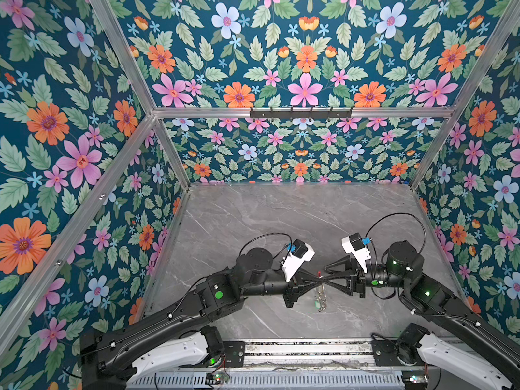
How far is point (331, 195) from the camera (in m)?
1.201
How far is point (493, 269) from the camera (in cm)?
80.4
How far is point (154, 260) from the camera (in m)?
1.003
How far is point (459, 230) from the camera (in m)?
0.960
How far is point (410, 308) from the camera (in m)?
0.536
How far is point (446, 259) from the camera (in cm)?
102.1
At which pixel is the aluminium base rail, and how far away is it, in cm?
(346, 352), 76.8 cm
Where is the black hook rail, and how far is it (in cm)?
(311, 114), 93.3 cm
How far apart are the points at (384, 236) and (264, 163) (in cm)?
65.1
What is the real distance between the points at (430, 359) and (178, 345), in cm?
63.6
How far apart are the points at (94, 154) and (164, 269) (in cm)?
48.8
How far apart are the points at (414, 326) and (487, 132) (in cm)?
69.1
